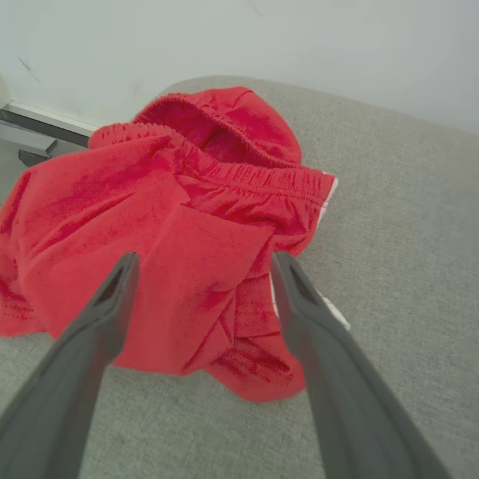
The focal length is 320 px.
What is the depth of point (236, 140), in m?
0.222
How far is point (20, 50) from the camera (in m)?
0.610
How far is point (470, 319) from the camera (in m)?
0.172
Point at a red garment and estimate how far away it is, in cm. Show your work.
Position in the image: (189, 190)
Opposite edges: (2, 208), (300, 252)
Size in pixels = sqrt((300 - 2)^2 + (252 - 208)^2) = 301 px
True size: about 17.6 cm
Distance from the camera = focal length * true size / size in pixels = 320 * 17.6 / 301 = 18.7 cm
